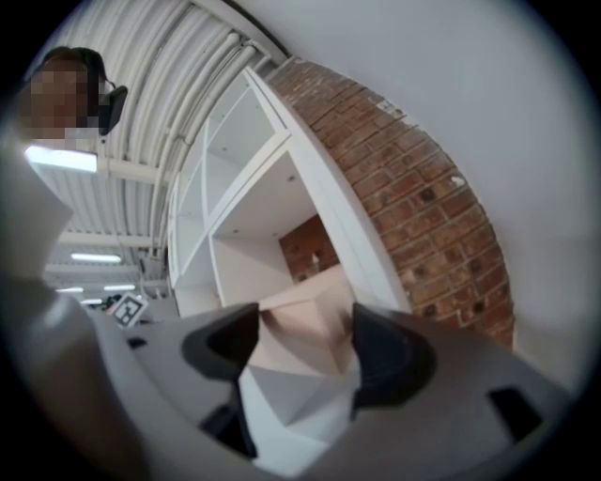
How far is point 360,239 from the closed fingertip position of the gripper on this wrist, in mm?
74

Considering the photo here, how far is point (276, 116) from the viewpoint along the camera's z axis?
0.180 meters

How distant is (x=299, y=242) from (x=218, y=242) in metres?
0.292

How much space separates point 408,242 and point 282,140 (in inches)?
14.84

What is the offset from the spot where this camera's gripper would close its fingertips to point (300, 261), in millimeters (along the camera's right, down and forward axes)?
(-6, 37, 411)

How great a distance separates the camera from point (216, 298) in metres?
0.806

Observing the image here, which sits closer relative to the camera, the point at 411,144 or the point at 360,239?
the point at 360,239

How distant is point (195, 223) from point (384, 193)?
857 millimetres

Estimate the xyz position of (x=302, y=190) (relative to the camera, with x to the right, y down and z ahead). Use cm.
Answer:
(-0.1, -9.0, 26.3)

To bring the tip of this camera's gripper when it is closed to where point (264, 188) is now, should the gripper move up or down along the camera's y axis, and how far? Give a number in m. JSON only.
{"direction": "up", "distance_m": 0.133}

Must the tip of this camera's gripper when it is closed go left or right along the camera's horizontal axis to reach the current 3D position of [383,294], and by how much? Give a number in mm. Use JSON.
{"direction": "right", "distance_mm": 70}

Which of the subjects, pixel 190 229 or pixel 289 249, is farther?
pixel 190 229

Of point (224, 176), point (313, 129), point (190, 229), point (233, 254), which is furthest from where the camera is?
point (190, 229)

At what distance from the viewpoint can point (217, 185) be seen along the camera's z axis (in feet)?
1.197

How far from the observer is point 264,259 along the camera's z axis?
15.08 inches

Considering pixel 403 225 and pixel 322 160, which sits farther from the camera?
pixel 403 225

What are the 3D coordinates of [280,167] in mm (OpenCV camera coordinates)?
(-34, -100, 191)

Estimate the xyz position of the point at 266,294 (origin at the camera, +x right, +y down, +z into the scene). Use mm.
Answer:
(-93, 143, 333)

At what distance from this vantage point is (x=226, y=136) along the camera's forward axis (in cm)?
37.0

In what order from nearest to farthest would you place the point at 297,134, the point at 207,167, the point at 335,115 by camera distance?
the point at 297,134
the point at 207,167
the point at 335,115

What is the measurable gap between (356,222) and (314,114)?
674mm

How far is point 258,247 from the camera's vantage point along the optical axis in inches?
15.18

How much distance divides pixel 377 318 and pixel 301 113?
81.2 cm

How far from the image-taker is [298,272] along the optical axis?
520 mm

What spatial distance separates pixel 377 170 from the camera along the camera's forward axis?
0.380 m

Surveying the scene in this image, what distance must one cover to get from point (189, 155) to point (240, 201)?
750 millimetres

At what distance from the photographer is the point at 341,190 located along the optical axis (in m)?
0.123
